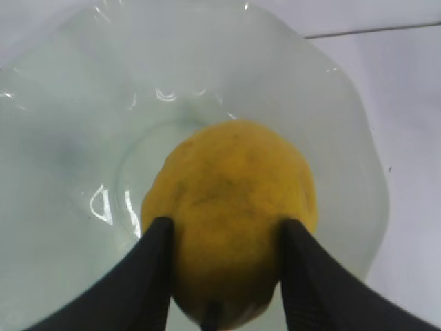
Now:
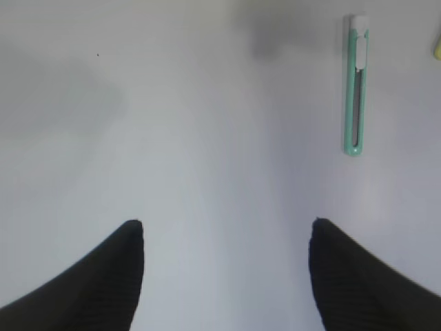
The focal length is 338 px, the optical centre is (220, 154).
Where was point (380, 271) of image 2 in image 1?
on the gripper
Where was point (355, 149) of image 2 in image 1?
out of view
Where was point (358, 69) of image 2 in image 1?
out of view
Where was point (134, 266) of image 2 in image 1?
on the gripper
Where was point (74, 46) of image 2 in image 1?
out of view
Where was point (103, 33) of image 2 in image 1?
out of view
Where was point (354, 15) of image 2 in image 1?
out of view
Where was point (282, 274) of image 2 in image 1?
out of view
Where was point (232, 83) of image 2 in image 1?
out of view
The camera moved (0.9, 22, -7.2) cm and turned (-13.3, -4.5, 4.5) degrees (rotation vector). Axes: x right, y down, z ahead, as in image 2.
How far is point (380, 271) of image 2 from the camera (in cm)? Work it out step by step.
In image 1: it moves with the camera, so can't triangulate
Depth ≈ 8.4 cm
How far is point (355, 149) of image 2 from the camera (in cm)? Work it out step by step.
In image 1: out of view, so can't triangulate
Depth ≈ 31.5 cm
